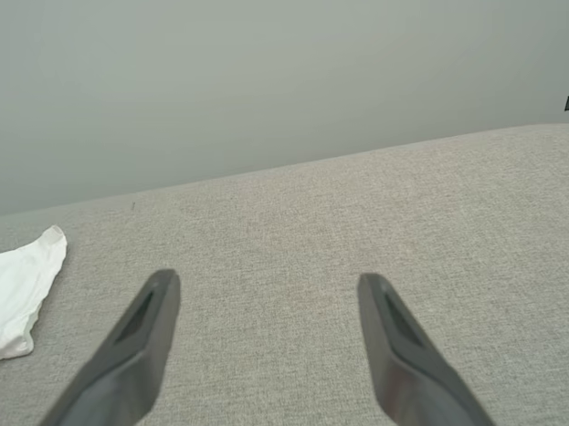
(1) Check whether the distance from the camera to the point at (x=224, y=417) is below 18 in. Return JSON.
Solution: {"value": true}
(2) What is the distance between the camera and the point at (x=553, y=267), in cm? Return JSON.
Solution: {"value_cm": 27.2}
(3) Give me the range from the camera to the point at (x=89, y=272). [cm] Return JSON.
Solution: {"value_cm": 32.1}
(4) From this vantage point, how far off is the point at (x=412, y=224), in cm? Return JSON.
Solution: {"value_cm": 32.0}
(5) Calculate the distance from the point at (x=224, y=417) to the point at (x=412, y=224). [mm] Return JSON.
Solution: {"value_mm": 184}
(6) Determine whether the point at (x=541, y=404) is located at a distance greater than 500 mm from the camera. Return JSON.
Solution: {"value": false}
